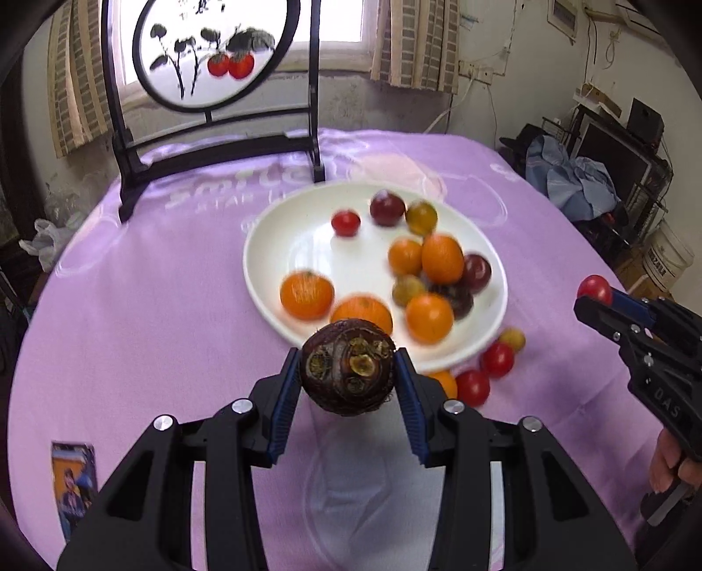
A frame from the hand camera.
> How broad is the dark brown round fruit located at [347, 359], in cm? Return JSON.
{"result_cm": 4}
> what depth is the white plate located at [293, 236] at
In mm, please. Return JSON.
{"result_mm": 281}
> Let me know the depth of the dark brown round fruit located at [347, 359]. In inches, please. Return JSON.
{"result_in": 4}
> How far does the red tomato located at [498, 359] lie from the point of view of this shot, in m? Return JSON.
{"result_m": 0.19}
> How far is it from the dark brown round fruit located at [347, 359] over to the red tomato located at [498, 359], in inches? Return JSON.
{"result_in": 6}
